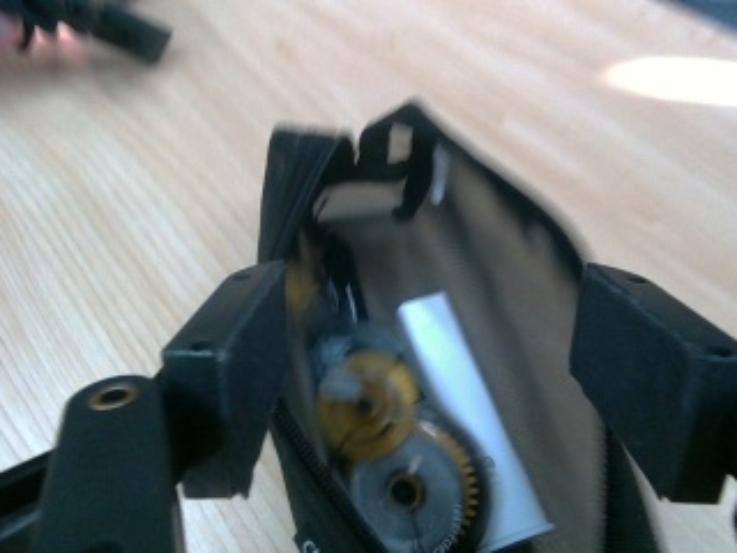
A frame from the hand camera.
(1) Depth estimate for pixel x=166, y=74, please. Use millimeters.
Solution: about 306 mm
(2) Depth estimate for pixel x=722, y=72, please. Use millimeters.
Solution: about 308 mm
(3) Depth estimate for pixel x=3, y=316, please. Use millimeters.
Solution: about 213 mm
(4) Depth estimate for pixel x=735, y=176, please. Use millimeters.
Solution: about 259 mm
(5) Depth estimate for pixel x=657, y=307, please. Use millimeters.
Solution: about 79 mm
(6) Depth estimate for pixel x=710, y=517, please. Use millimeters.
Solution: about 168 mm
